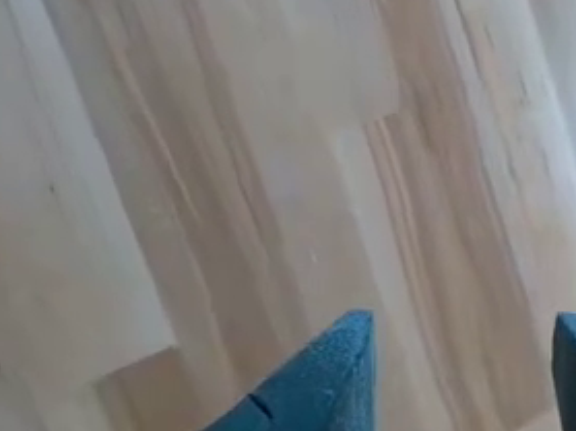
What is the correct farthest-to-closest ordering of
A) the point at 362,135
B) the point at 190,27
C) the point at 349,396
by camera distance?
the point at 362,135 > the point at 190,27 > the point at 349,396

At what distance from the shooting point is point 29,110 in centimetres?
25.0

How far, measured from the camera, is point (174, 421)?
26.3 centimetres

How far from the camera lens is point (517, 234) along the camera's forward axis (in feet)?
1.070

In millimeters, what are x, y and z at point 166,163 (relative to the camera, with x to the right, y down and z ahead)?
(-44, -19, 265)

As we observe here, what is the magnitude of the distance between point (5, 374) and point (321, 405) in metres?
0.199

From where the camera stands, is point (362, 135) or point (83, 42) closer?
point (83, 42)

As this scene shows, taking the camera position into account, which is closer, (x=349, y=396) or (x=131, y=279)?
(x=349, y=396)

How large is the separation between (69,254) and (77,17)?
0.085 metres

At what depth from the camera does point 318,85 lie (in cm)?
28.9

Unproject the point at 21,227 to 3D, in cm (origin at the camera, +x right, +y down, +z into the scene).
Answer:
(-8.9, 0.4, 24.7)

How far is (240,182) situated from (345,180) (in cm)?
4.7

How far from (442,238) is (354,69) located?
8.8 cm

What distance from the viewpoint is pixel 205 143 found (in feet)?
0.889

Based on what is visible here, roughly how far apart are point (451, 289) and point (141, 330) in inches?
5.51

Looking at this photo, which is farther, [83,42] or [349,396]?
[83,42]

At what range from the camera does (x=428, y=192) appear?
30.8 centimetres

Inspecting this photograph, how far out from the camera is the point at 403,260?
0.301m

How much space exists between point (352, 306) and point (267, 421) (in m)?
0.224

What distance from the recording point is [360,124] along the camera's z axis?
0.970 feet

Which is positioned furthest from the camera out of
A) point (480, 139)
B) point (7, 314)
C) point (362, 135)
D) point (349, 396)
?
point (480, 139)

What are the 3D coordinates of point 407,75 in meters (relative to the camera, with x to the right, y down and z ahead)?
(0.056, -0.065, 0.305)

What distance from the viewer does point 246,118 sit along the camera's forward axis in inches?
10.91
